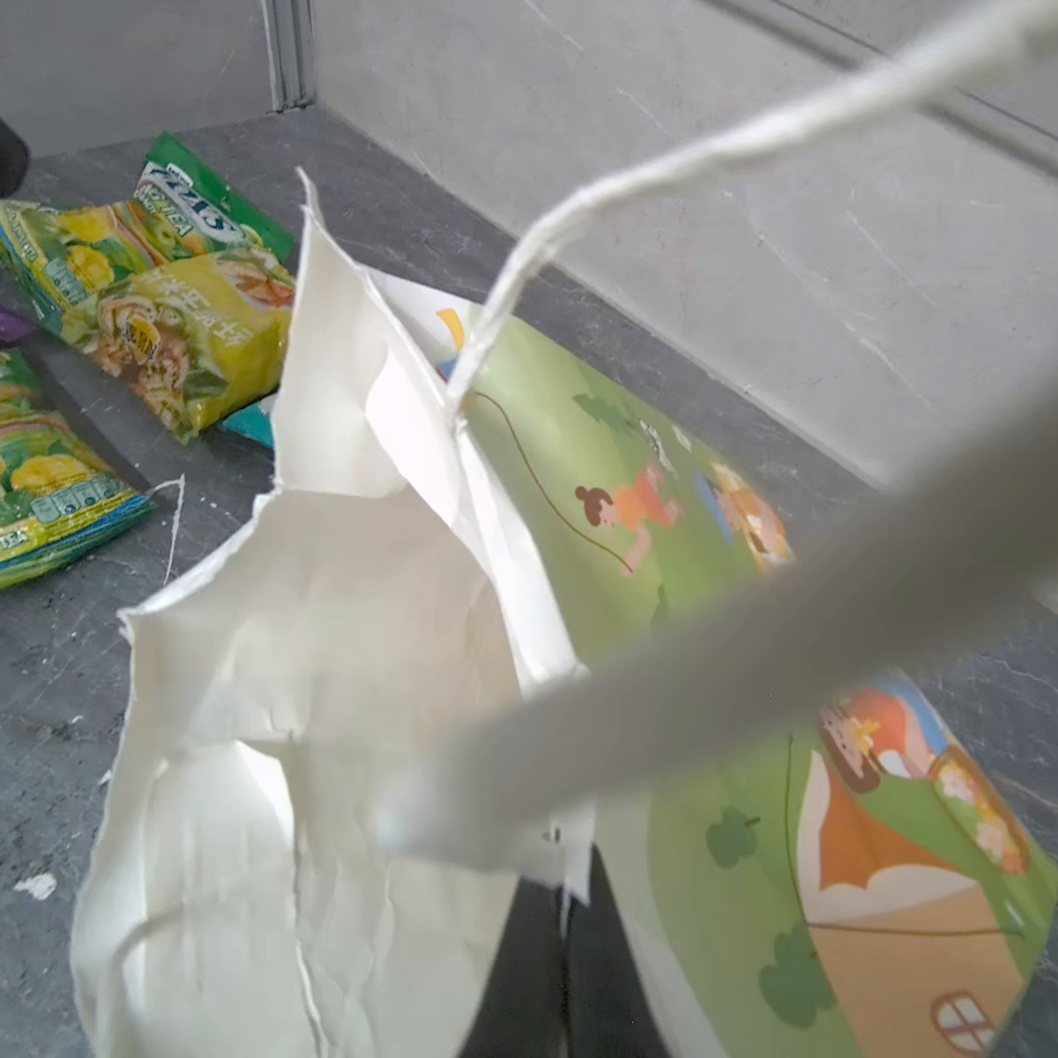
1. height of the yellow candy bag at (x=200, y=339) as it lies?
5.0 cm
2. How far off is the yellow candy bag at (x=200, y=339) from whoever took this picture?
34.1 cm
